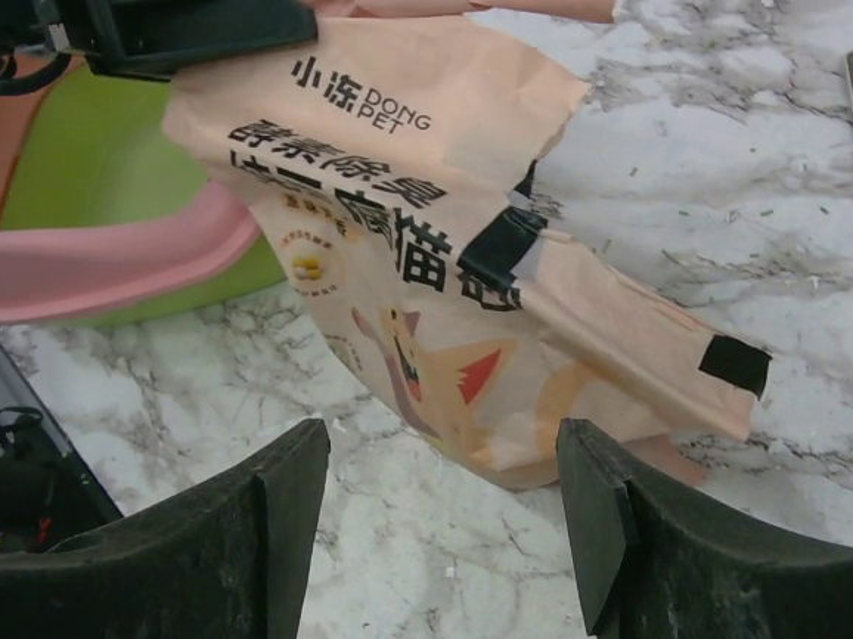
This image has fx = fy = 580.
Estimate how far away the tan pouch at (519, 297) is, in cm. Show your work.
Actual span ≈ 20.8 cm
Edge pixels: (320, 36), (629, 440)
Apparent span = √((629 - 320)² + (440 - 36)²) = 509 px
Distance from the camera = focal length · actual span / apparent span = 580 · 20.8 / 509 = 23.7 cm
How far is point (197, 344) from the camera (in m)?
0.502
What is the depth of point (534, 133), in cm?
23.0
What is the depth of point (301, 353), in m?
0.446
